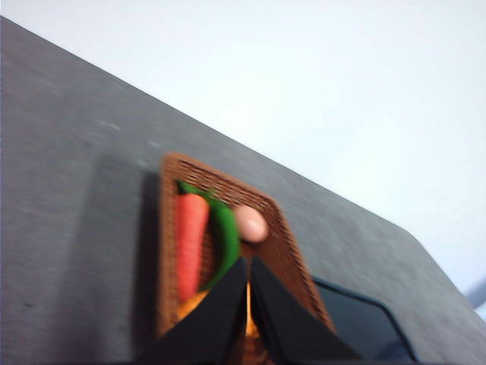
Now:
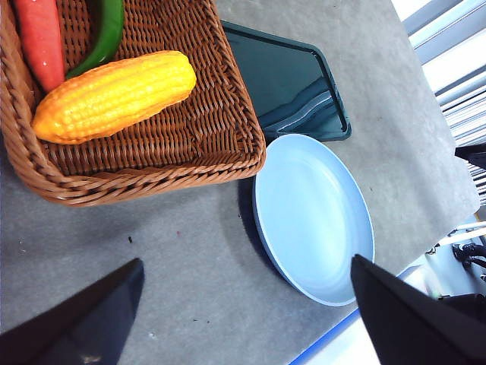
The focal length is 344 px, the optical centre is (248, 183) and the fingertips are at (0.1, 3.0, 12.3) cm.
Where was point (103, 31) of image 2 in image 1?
[223, 266]
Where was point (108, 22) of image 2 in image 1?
[226, 261]
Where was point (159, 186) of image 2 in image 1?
out of view
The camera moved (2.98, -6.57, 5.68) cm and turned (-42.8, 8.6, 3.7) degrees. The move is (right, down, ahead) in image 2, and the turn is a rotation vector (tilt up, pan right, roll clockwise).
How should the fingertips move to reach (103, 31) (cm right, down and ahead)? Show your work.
In image 1: (223, 266)
Lens distortion: small
Corrected for the turn = (223, 266) rotated by (42.8, -8.6, -3.7) degrees = (158, -7)
Disparity in x = 158 - 103 = 55 px
Pixels from centre = 158 - 248 = -90 px
Depth = (focal length · move right - pixels from centre · move ahead) / disparity = (344 · 2.98 - (-90) · 5.68) / 55 = (1025.12 - (-511.2)) / 55 = 1536.32 / 55 = 27.9 cm
Right of the camera ≈ -11.7 cm
Down from the camera ≈ -12.2 cm
Offset = (right, down, depth) - fingertips = (-11.7, -12.2, 27.9) - (0.1, 3.0, 12.3) = (-11.8, -15.2, 15.6) cm
Would the fingertips close on that exact spot? no
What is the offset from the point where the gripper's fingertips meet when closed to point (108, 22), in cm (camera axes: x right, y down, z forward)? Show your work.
In image 1: (226, 261)
Lens distortion: small
Corrected for the turn = (226, 261) rotated by (42.8, -8.6, -3.7) degrees = (161, -14)
Disparity in x = 161 - 108 = 53 px
Pixels from centre = 161 - 248 = -87 px
Depth = (focal length · move right - pixels from centre · move ahead) / disparity = (344 · 2.98 - (-87) · 5.68) / 53 = (1025.12 - (-494.16)) / 53 = 1519.28 / 53 = 28.7 cm
Right of the camera ≈ -11.6 cm
Down from the camera ≈ -13.3 cm
Offset = (right, down, depth) - fingertips = (-11.6, -13.3, 28.7) - (0.1, 3.0, 12.3) = (-11.7, -16.3, 16.4) cm
Would the fingertips close on that exact spot? no
